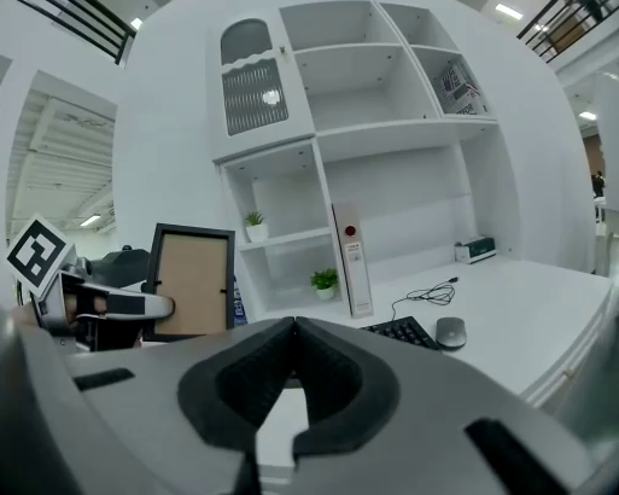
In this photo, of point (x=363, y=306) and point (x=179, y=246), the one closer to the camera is point (x=179, y=246).
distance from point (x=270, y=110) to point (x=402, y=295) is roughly sixty-nine centimetres
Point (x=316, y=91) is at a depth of sixty-one centimetres.
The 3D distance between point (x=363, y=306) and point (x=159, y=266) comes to forty-six centimetres.
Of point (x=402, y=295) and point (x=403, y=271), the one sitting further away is point (x=403, y=271).
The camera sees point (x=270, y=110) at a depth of forty-two centimetres.
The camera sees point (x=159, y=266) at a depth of nineteen centimetres.
